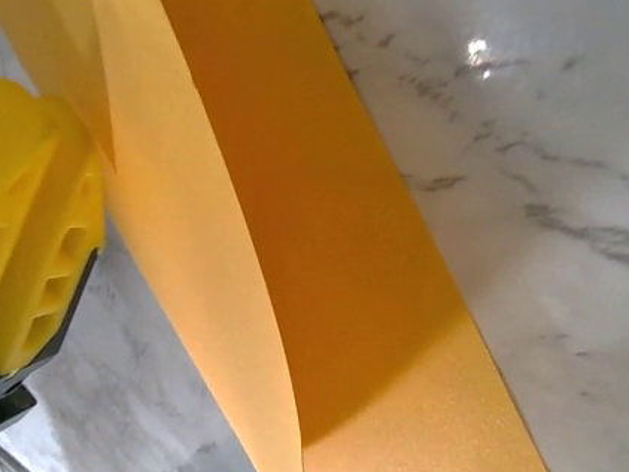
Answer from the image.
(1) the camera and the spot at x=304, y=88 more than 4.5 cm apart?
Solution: Yes
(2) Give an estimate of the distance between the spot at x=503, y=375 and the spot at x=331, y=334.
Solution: Approximately 3.4 cm
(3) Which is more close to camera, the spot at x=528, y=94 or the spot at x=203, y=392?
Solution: The spot at x=528, y=94
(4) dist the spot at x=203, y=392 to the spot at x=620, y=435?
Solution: Approximately 12.4 cm
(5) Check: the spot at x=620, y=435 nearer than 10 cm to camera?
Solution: Yes
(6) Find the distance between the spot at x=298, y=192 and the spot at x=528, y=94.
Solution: Approximately 4.4 cm
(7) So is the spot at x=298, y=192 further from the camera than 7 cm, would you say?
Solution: Yes
